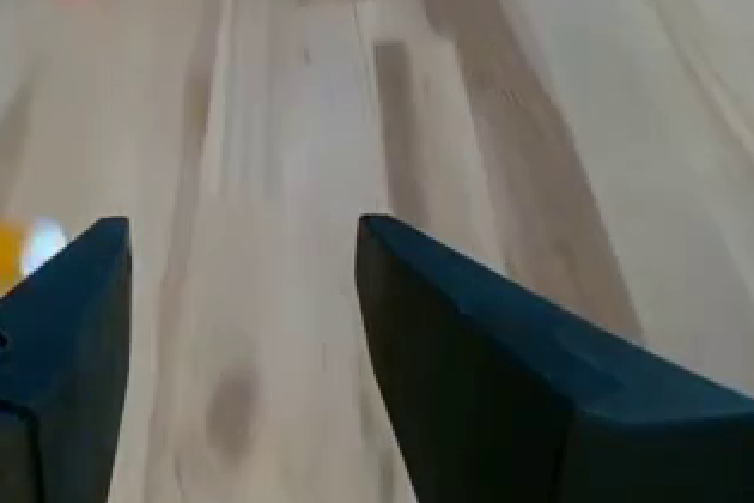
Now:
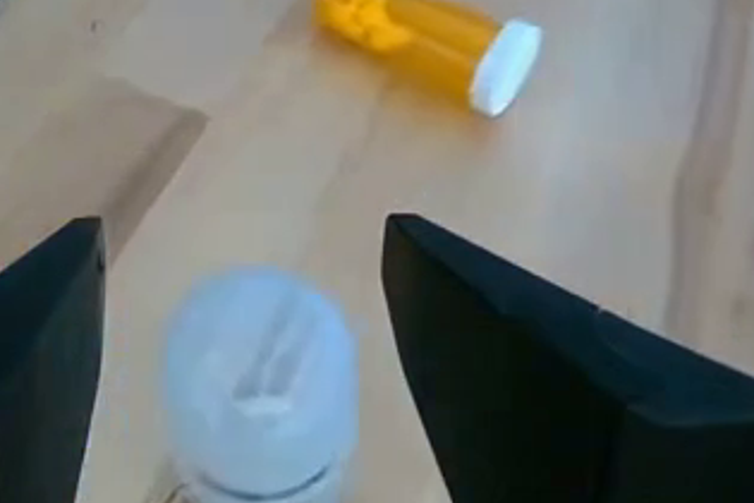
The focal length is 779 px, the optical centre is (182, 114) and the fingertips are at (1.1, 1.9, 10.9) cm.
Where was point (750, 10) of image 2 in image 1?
[198, 166]
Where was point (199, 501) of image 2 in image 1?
out of view
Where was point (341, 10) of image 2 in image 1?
out of view
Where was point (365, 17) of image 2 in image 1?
out of view
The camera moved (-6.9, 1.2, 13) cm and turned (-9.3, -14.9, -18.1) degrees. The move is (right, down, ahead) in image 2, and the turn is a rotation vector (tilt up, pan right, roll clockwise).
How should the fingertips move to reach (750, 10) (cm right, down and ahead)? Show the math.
Same point in image 1: (198, 166)
Lens distortion: small
Corrected for the turn = (198, 166) rotated by (9.3, 14.9, 18.1) degrees = (406, 76)
Parallax in x = 406 - 750 = -344 px
Pixels from centre = 406 - 182 = 224 px
Depth = (focal length * move right - pixels from centre * move ahead) / parallax = (779 * (-6.9) - 224 * 13) / (-344) = (-5375.1 - 2912) / (-344) = -8287.1 / (-344) = 24.1 cm
Right of the camera ~ 17.8 cm
Down from the camera ~ -3.2 cm
From the fingertips = (right, down, depth) - fingertips = (17.8, -3.2, 24.1) - (1.1, 1.9, 10.9) = (16.7, -5.1, 13.2) cm
If I closed now, would that point be between the fingertips? no
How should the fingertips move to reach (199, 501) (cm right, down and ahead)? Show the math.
Same point in image 1: out of view, so can't triangulate
Depth ~ 15.4 cm
Right of the camera = (x - centre x) * depth / focal length = (199 - 182) * 15.4 / 779 = 0.3 cm
Down from the camera = (y - centre y) * depth / focal length = (501 - 114) * 15.4 / 779 = 7.7 cm
From the fingertips = (right, down, depth) - fingertips = (0.3, 7.7, 15.4) - (1.1, 1.9, 10.9) = (-0.8, 5.8, 4.5) cm
If I closed now, would that point be between the fingertips? no
